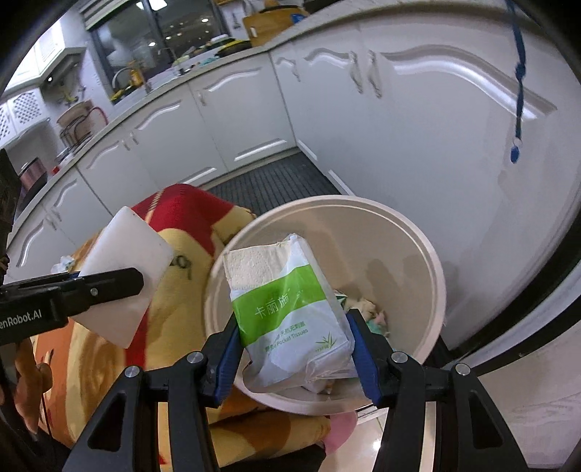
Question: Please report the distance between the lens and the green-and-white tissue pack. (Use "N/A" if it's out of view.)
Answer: About 102 millimeters.

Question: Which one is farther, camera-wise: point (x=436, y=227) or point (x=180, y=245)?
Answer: Point (x=436, y=227).

